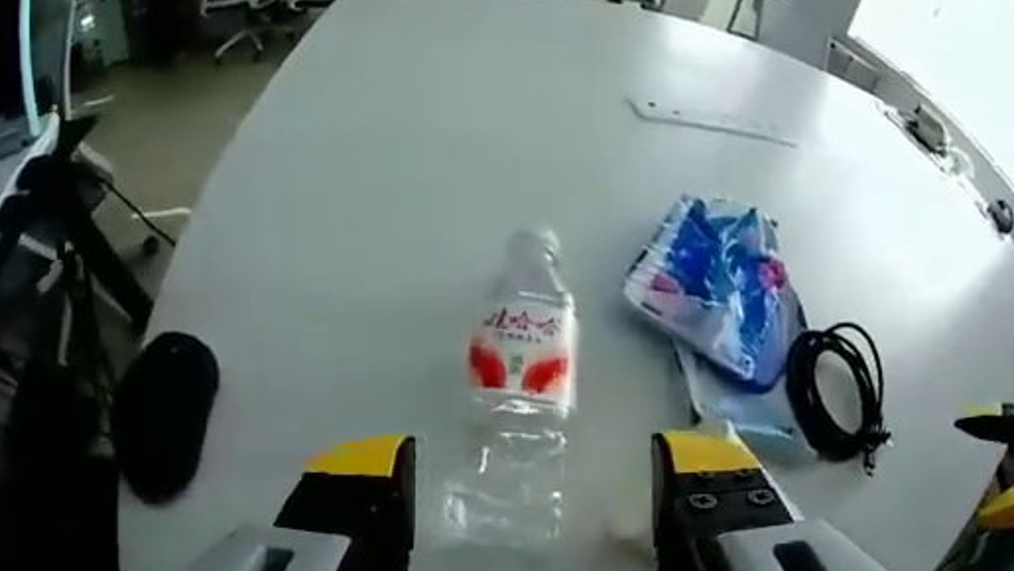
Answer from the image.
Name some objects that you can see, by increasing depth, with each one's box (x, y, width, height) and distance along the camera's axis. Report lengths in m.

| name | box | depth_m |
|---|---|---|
| clear plastic bottle | [441, 230, 136, 319] | 0.181 |
| black coiled cable | [786, 323, 104, 152] | 0.208 |
| blue tissue pack | [624, 195, 181, 197] | 0.240 |

